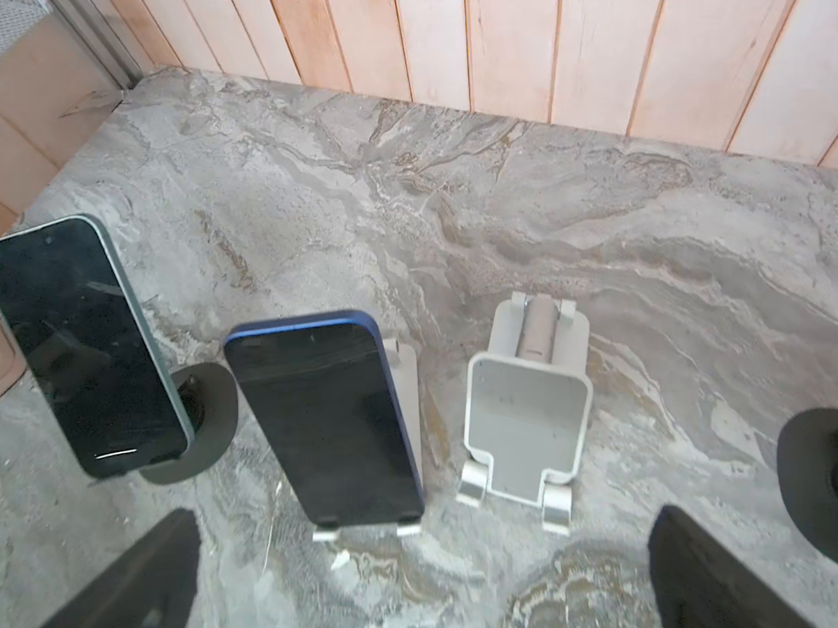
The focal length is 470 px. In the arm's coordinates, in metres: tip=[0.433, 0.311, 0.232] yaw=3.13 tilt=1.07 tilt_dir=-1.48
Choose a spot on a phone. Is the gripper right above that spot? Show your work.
Phone: pixel (62, 294)
Going straight down, the gripper lands at: (490, 575)
Gap right in the image ≈ -0.217 m
Gap up in the image ≈ 0.125 m
Image right, in the arm's axes = (cos(yaw), sin(yaw)) = (cos(3.13), sin(3.13)) = (-1.000, 0.012)
Image up, in the arm's axes = (-sin(yaw), cos(yaw)) = (-0.012, -1.000)
Move = gap right * image right + gap up * image up = -0.217 * (-1.000, 0.012) + 0.125 * (-0.012, -1.000) = (0.215, -0.128) m
New position = tip + move = (0.433, 0.311) + (0.215, -0.128) = (0.648, 0.183) m
Length of the move = sqrt(0.215^2 + (-0.128)^2) = 0.250 m
Lined up (within 0.02 m)? 0.250 >= 0.02, so no
